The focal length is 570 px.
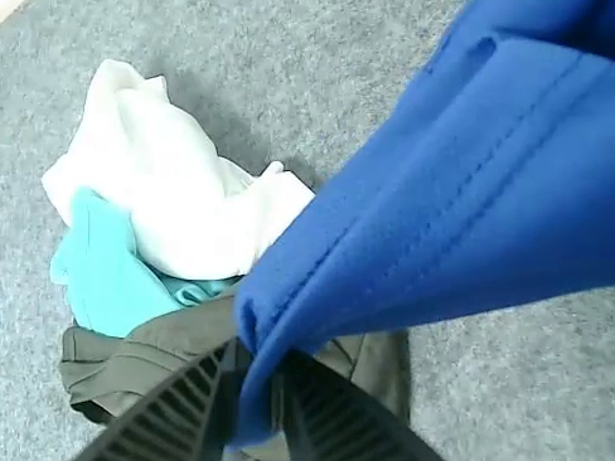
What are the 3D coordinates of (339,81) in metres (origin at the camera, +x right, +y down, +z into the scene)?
(0.017, -0.080, 0.309)

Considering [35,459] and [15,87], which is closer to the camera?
[35,459]

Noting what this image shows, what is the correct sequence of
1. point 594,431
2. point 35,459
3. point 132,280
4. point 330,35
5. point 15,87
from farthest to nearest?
point 15,87 > point 35,459 > point 330,35 > point 132,280 > point 594,431

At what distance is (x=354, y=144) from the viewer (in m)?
0.297

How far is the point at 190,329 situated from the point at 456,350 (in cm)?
12.2

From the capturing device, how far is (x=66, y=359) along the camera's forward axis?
35.3cm

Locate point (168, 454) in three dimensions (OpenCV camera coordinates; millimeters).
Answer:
(-23, 37, 91)

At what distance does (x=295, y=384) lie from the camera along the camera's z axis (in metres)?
0.115

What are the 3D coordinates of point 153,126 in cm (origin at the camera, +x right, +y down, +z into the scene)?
(-8.9, -6.0, 32.7)

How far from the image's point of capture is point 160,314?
275mm

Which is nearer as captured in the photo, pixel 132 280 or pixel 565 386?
pixel 565 386

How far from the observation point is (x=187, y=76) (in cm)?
37.8

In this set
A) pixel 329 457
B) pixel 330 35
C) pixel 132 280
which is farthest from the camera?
pixel 330 35

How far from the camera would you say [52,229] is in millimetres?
437

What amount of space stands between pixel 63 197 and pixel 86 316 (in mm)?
89

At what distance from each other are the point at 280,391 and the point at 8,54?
0.509 meters

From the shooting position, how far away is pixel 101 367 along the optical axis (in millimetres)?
325

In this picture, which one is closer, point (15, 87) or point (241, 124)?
point (241, 124)

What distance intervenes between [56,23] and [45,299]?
22.9cm

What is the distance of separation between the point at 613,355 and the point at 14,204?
448 mm

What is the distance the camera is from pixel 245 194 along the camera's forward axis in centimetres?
28.8

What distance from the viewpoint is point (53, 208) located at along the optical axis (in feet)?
1.442

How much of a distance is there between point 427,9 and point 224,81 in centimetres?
13.2
